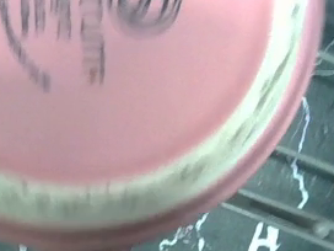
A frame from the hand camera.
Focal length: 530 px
Estimate how far from the lens pixel (x=136, y=197) is.
Answer: Roughly 8.2 cm
From the camera, how far is the pink mug at (x=67, y=34)?
Answer: Roughly 8.3 cm
Which sits further from the lens, pixel (x=323, y=156) or pixel (x=286, y=61)?
Answer: Pixel (x=323, y=156)
Compute the norm of the vector from pixel (x=286, y=61) to the pink mug at (x=67, y=34).
Answer: Roughly 3.5 cm
Range to pixel (x=29, y=122)?
Answer: Roughly 8.0 cm
